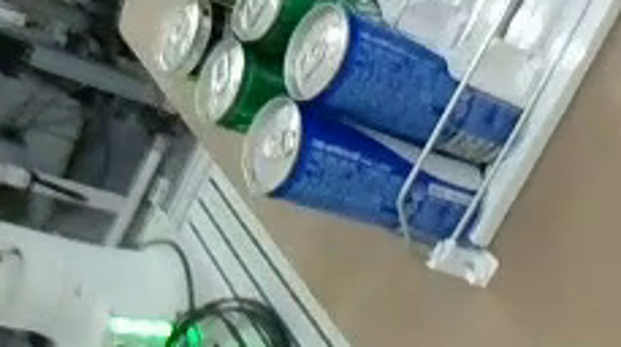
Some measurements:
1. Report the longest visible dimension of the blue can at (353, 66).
Approx. 131 mm
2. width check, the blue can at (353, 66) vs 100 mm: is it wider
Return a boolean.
False
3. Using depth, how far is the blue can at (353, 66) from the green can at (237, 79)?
Approx. 98 mm
